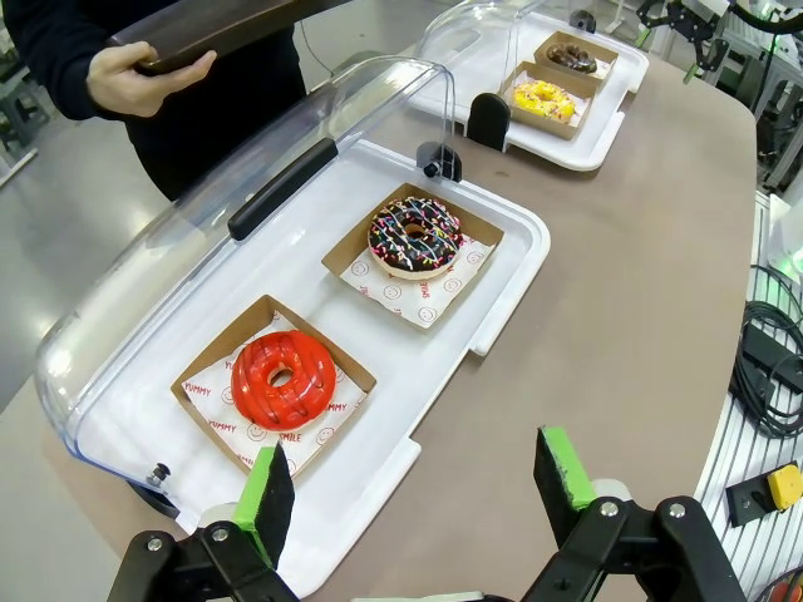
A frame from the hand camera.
Q1. I'd like to know the width of the sprinkled donut at pixel (414, 235). I need it in centimeters.
A1. approximately 9.1 cm

Q2. Which object has the greater depth, the red-glazed donut at pixel (285, 406) or the yellow donut at pixel (540, 97)?
A2. the yellow donut

Q3. Order the sprinkled donut at pixel (414, 235) and the white display tray at pixel (353, 477) by distance to the camera: which is closest?
A3. the white display tray

